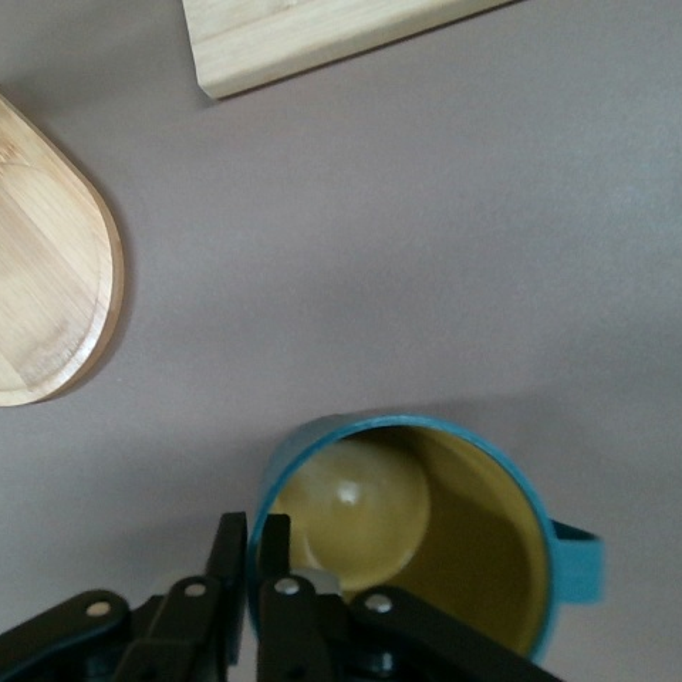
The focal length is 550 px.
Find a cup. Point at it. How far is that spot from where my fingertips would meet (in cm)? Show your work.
Where the fingertips would meet: pixel (254, 543), depth ≈ 16.4 cm
Cup: pixel (402, 500), depth ≈ 22.4 cm
Forward = object depth − fingertip depth = 22.4 − 16.4 = 6.0 cm
Right of the fingertips ≈ 5.7 cm
Down from the fingertips ≈ 0.5 cm
Total distance = √(forward² + right² + down²) = √(6.0² + 5.7² + 0.5²) = 8.3 cm
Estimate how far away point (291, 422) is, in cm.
25.3
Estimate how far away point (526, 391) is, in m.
0.226
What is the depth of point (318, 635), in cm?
9.5
